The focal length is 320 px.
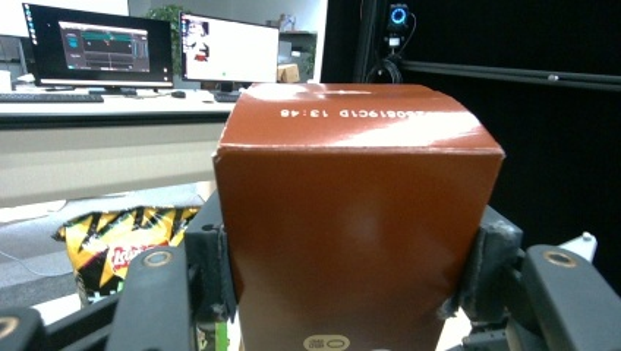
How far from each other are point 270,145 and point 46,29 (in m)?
1.949

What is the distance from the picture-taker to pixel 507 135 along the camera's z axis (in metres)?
1.086

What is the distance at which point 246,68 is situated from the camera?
193.1cm

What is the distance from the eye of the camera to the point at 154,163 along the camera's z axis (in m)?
1.557

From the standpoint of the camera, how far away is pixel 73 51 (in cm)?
152.3

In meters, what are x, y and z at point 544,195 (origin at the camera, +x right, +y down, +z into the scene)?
(0.763, 0.062, 1.027)

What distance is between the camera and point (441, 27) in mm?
1201

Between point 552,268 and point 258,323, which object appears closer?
point 552,268

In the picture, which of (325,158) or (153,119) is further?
(153,119)

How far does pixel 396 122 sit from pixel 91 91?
1956 millimetres

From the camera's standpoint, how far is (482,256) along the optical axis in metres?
0.074

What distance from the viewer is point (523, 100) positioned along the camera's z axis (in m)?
1.032

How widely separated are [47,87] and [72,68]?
0.148m

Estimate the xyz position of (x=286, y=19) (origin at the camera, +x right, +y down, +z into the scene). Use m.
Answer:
(-0.381, -2.507, 5.061)

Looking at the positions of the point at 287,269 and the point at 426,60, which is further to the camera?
the point at 426,60

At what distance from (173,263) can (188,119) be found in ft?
3.711

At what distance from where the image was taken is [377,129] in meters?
0.066
